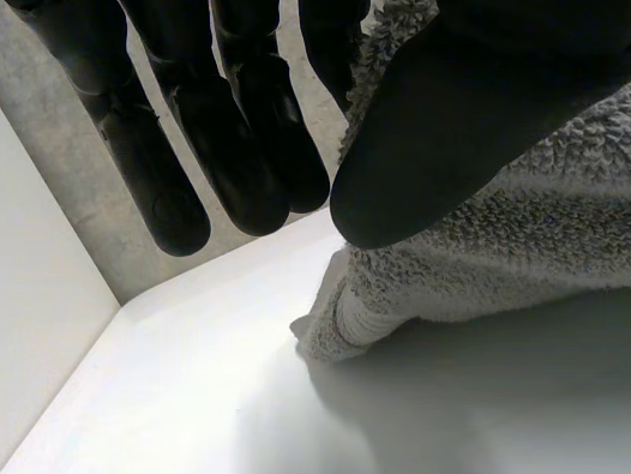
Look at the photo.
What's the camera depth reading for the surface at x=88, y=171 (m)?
0.682m from the camera.
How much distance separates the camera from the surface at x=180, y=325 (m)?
Around 0.511m.
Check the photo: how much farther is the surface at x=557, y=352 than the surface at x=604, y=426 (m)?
The surface at x=557, y=352 is farther by 0.045m.
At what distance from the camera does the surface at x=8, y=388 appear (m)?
Depth: 0.426m.
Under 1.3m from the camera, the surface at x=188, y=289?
yes
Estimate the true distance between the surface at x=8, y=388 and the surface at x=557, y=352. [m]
They're about 0.454m apart.
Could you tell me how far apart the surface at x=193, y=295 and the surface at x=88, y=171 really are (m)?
About 0.263m.
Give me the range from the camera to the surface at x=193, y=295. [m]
Close to 0.591m.
